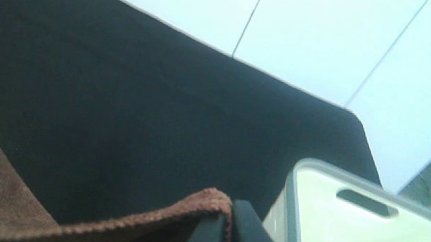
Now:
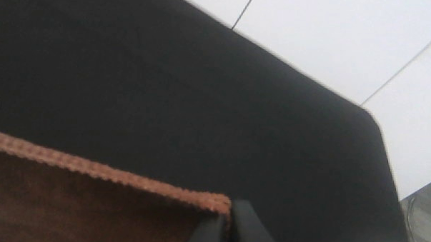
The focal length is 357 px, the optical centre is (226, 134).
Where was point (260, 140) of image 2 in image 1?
[259, 130]
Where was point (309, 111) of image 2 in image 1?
[298, 111]
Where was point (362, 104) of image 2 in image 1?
[346, 106]
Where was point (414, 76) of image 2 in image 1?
[383, 78]
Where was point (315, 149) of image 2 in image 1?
[303, 137]
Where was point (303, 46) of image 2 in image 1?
[290, 65]
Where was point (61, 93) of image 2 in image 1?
[123, 104]
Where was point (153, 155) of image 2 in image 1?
[184, 139]
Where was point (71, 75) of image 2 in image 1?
[127, 93]
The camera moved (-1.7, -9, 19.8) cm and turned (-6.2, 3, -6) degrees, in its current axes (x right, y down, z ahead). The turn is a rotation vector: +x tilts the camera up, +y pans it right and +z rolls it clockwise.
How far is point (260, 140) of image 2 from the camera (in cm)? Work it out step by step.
In image 1: (259, 130)
Lens distortion: small
Without the rotation = (259, 130) rotated by (6.2, -3, 6) degrees = (243, 94)
Shift in y = 94 − 140 = -46 px
Pixels from centre = 94 − 134 = -40 px
Depth = (focal length × move down − pixels from centre × move ahead) / shift = (357 × (-9) − (-40) × 19.8) / (-46) = (-3213 − (-792)) / (-46) = -2421 / (-46) = 52.6 cm
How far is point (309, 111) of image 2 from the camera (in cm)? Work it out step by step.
In image 1: (298, 111)
Lens distortion: small
Without the rotation = (298, 111) rotated by (6.2, -3, 6) degrees = (284, 79)
Shift in y = 79 − 111 = -32 px
Pixels from centre = 79 − 134 = -55 px
Depth = (focal length × move down − pixels from centre × move ahead) / shift = (357 × (-9) − (-55) × 19.8) / (-32) = (-3213 − (-1089)) / (-32) = -2124 / (-32) = 66.4 cm
